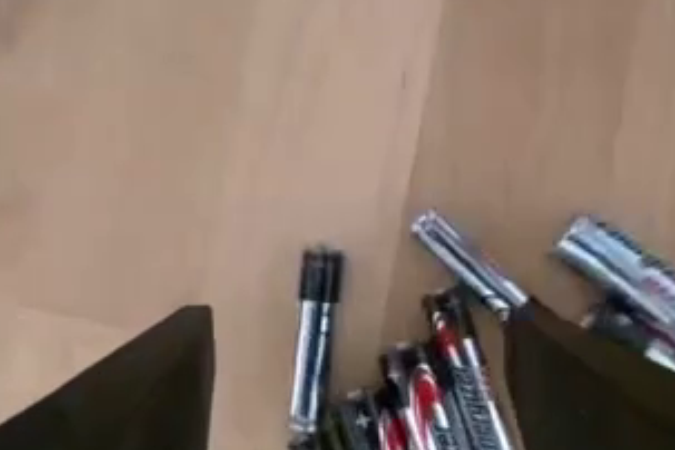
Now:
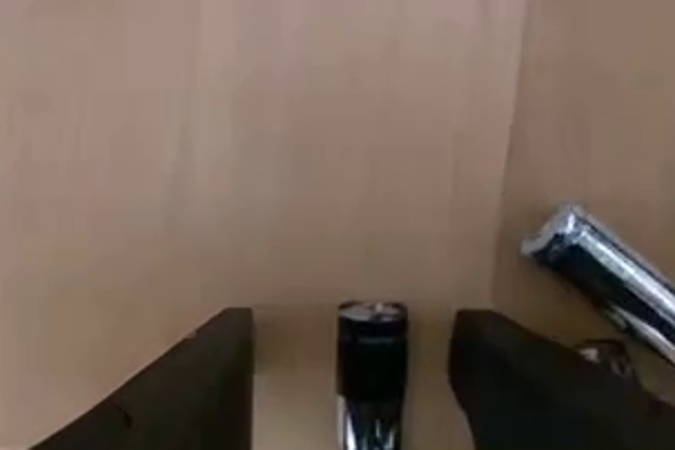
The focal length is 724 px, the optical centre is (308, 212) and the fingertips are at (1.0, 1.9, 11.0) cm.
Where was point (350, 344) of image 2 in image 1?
[306, 266]
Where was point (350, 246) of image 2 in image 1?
[317, 216]
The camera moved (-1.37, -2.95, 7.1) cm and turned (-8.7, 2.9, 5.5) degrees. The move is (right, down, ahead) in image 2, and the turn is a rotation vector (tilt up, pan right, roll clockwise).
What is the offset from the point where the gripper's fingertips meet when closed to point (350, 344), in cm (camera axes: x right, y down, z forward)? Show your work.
In image 1: (306, 266)
Lens distortion: small
With the camera's turn undone = (306, 266) rotated by (8.7, -2.9, -5.5) degrees = (269, 158)
Parallax in y = 158 − 344 = -186 px
Pixels from centre = 158 − 212 = -54 px
Depth = (focal length × move down − pixels from centre × move ahead) ÷ parallax = (724 × (-2.95) − (-54) × 7.1) ÷ (-186) = (-2135.8 − (-383.4)) ÷ (-186) = -1752.4 ÷ (-186) = 9.4 cm
Right of the camera = (x − centre x) × depth ÷ focal length = (350 − 308) × 9.4 ÷ 724 = 0.5 cm
Down from the camera = (y − centre y) × depth ÷ focal length = (344 − 212) × 9.4 ÷ 724 = 1.7 cm
Offset = (right, down, depth) − fingertips = (0.5, 1.7, 9.4) − (1.0, 1.9, 11.0) = (-0.5, -0.2, -1.6) cm
Between the fingers? yes
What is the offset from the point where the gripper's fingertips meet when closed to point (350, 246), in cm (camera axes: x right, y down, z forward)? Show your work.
In image 1: (317, 216)
Lens distortion: small
With the camera's turn undone = (317, 216) rotated by (8.7, -2.9, -5.5) degrees = (275, 106)
Parallax in y = 106 − 246 = -140 px
Pixels from centre = 106 − 212 = -106 px
Depth = (focal length × move down − pixels from centre × move ahead) ÷ parallax = (724 × (-2.95) − (-106) × 7.1) ÷ (-140) = (-2135.8 − (-752.6)) ÷ (-140) = -1383.2 ÷ (-140) = 9.9 cm
Right of the camera = (x − centre x) × depth ÷ focal length = (350 − 308) × 9.9 ÷ 724 = 0.6 cm
Down from the camera = (y − centre y) × depth ÷ focal length = (246 − 212) × 9.9 ÷ 724 = 0.5 cm
Offset = (right, down, depth) − fingertips = (0.6, 0.5, 9.9) − (1.0, 1.9, 11.0) = (-0.4, -1.4, -1.1) cm
Between the fingers? maybe
